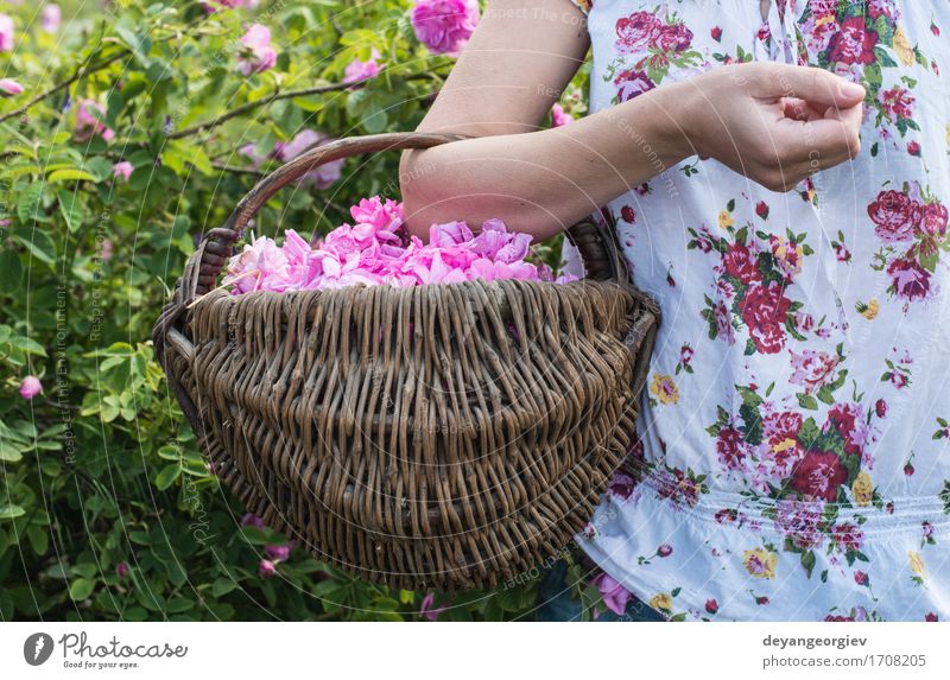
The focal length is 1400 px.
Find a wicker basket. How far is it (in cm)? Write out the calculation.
Pixel: (413, 401)
Edge pixels: (164, 366), (634, 430)
Size in pixels = √((634 − 164)² + (430 − 366)²) = 474 px
Physical size ≈ 40.0 cm
Depth = focal length × physical size ÷ size in pixels = 1400 × 40.0 ÷ 474 = 118.1 cm
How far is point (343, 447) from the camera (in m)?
1.157
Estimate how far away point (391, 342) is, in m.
1.156
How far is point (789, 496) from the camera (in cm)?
131.3
